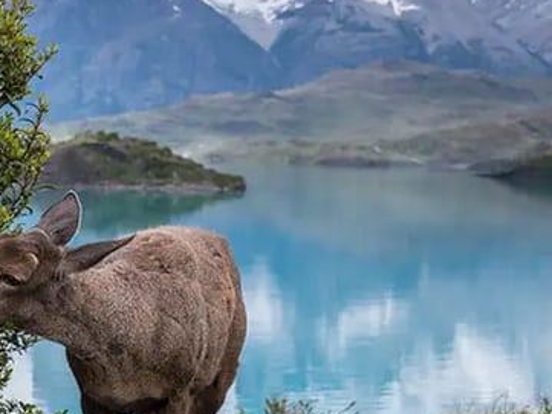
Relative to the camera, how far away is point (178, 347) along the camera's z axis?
10416mm

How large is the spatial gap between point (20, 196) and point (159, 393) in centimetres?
168

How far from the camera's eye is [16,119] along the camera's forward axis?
10.9 metres

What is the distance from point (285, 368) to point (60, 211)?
4760 centimetres

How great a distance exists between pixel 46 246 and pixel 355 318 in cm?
6314

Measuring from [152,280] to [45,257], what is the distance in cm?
110

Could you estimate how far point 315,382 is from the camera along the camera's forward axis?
53.6m

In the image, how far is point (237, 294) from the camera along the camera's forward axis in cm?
1201

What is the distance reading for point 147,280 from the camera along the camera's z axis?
34.3ft

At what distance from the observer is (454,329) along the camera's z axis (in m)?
68.3

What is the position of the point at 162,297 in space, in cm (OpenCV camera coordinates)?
(-77, 62, 1050)

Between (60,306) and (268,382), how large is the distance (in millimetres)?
44701

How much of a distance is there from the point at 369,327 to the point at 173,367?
5809 centimetres

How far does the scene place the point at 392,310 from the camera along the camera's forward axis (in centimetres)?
7511

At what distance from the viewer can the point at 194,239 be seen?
11462 millimetres

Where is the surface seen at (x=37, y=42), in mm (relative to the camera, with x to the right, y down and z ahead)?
(-1628, -1127, 10470)

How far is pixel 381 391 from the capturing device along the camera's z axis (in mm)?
50395

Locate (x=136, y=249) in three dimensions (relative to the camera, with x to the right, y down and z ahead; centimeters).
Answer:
(-97, 30, 1073)
